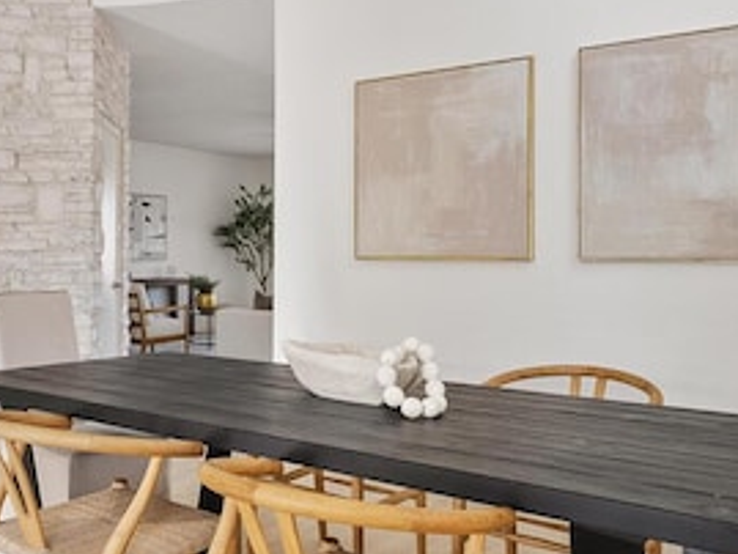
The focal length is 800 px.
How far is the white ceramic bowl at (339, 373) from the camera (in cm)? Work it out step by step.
Edges: (285, 360), (379, 372)
Physical span ~ 25.2 cm
Span in the image = sqrt((379 - 285)**2 + (372 - 360)**2) = 95 px
Depth = focal length * physical span / span in the image = 800 * 25.2 / 95 = 212.2 cm
